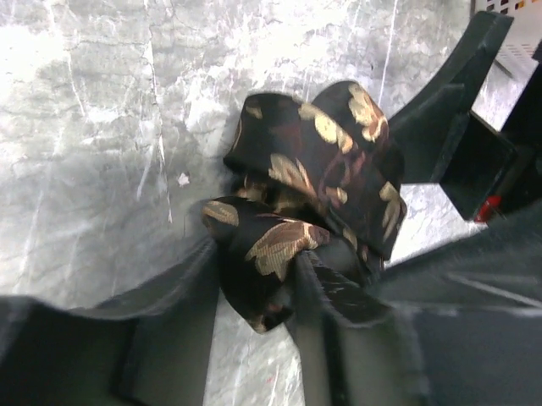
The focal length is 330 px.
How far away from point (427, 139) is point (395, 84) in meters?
0.097

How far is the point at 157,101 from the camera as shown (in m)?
0.147

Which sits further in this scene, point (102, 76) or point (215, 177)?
point (215, 177)

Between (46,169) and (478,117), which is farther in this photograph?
(478,117)

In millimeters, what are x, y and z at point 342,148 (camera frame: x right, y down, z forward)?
(30, -24, 139)

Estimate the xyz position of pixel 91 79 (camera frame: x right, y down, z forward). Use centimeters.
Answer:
(-7.0, -5.0, 12.9)

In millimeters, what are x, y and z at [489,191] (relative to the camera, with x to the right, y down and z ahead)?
(118, -7, 177)

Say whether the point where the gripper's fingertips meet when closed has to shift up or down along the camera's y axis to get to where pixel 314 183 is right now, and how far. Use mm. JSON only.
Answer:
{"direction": "up", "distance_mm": 26}

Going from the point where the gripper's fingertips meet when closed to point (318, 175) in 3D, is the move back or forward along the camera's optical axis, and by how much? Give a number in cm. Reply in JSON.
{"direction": "back", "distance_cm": 1.9}

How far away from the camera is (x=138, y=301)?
7.6 cm

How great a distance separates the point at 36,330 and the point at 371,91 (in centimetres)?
25.7

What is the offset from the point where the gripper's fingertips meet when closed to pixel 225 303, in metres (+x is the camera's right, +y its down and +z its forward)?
(-0.018, 0.034, 0.026)

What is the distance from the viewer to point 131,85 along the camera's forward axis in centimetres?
13.9

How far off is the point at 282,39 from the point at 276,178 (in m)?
0.108

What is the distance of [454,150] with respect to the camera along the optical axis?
20.5cm

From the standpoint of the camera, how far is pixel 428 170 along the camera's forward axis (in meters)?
0.211

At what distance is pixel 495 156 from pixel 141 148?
177 mm

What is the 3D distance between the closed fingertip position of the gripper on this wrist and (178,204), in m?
0.042

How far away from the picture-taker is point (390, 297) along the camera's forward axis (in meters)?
0.129

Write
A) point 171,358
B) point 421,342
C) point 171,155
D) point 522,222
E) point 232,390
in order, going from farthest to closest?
point 232,390 → point 171,155 → point 522,222 → point 171,358 → point 421,342

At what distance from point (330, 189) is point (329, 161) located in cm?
1.2

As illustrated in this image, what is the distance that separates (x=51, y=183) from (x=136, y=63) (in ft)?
0.198

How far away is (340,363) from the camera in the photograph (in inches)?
2.14

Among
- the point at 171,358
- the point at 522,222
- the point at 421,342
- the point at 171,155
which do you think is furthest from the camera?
the point at 171,155

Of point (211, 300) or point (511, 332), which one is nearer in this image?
point (511, 332)

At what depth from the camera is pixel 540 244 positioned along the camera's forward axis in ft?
0.345

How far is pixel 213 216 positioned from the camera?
0.135 metres
